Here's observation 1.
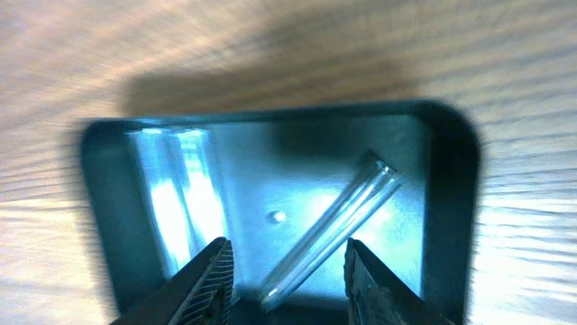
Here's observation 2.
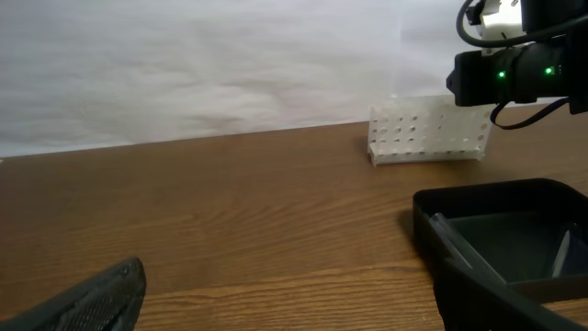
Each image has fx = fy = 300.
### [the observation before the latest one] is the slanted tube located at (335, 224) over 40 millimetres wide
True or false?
False

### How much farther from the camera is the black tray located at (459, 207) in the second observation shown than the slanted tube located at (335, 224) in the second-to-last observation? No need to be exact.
186 millimetres

